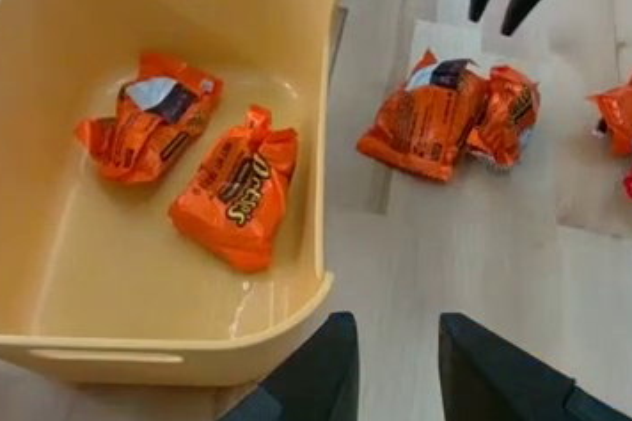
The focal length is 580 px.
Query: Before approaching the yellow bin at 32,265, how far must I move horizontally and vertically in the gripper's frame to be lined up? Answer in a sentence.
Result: In gripper coordinates, pointing the fingers straight at the yellow bin at 32,265 calls for a shift of 149 mm left and 43 mm down.
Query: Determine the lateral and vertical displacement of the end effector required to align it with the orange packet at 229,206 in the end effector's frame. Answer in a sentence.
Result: The in-plane displacement from the gripper axis to the orange packet at 229,206 amounts to 63 mm left and 20 mm down.
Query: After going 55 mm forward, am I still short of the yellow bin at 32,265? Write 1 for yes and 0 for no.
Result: 1
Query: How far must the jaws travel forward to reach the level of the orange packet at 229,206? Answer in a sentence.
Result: Along where the gripper points, the separation between its tips and the orange packet at 229,206 is 150 mm.
